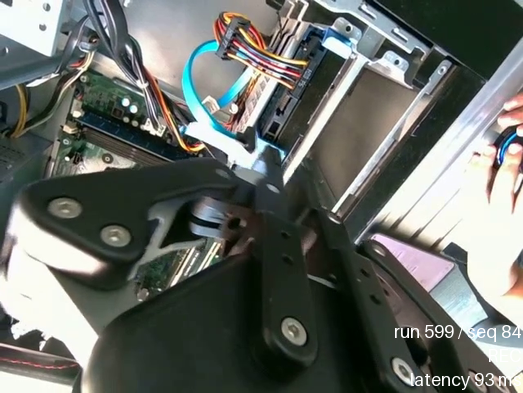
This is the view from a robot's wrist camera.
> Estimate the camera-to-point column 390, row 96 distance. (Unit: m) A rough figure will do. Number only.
0.25
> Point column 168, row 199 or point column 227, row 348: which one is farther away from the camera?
point column 168, row 199
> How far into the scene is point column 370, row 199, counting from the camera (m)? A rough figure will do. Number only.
0.21
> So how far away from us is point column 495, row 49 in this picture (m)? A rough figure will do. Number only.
0.17
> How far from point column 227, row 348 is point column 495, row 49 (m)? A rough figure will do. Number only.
0.20
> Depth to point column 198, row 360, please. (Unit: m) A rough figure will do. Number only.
0.06
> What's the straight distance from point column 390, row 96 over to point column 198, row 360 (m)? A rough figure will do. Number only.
0.25
